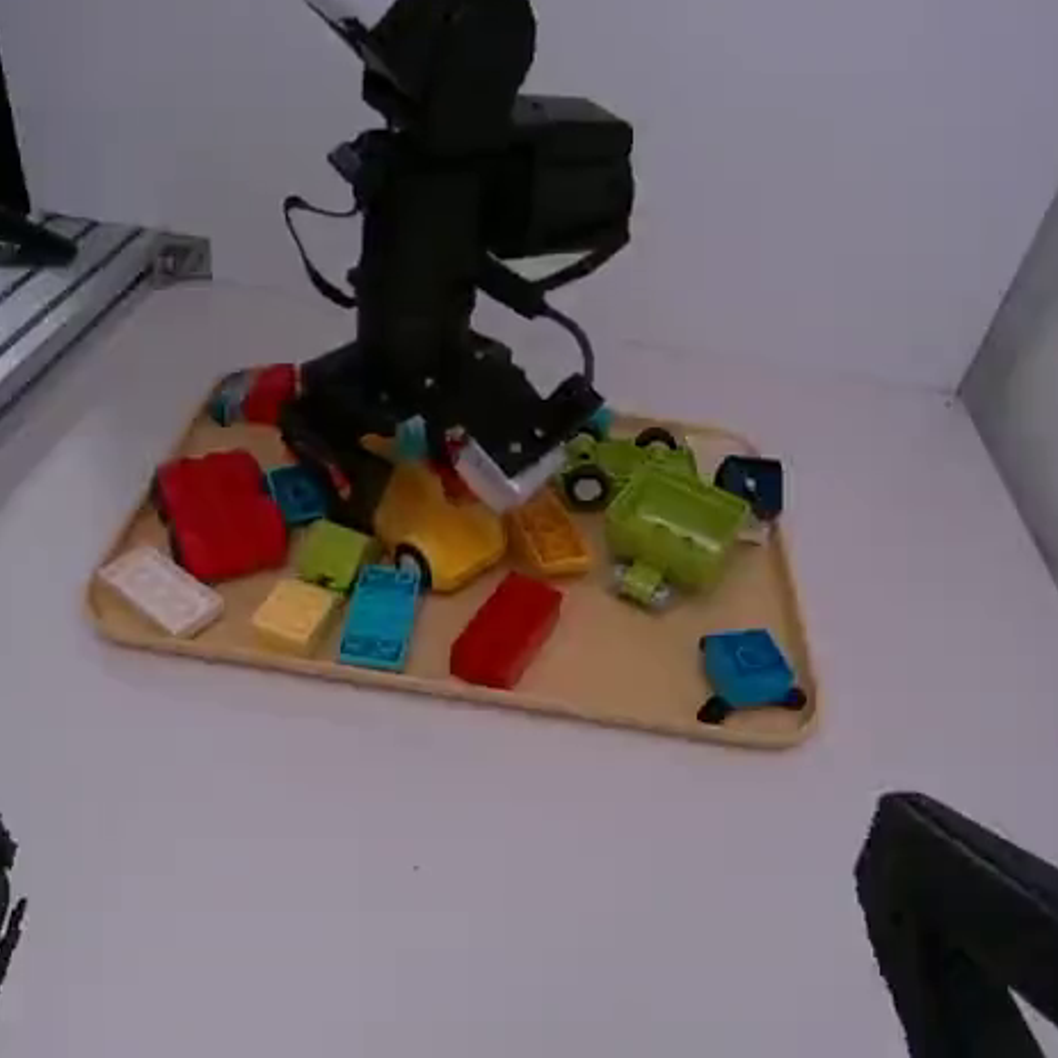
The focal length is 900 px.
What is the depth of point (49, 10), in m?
0.655
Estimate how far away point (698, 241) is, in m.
0.680
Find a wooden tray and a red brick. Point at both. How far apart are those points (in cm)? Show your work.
Wooden tray: pixel (615, 677), depth ≈ 45.7 cm
Red brick: pixel (506, 629), depth ≈ 44.6 cm
Gap in the image plane ≈ 6.2 cm
Depth gap = 45.7 - 44.6 = 1.1 cm
Distance = √(gap in the image plane² + depth gap²) = √(6.2² + 1.1²) = 6.3 cm
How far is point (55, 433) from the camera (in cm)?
58.5
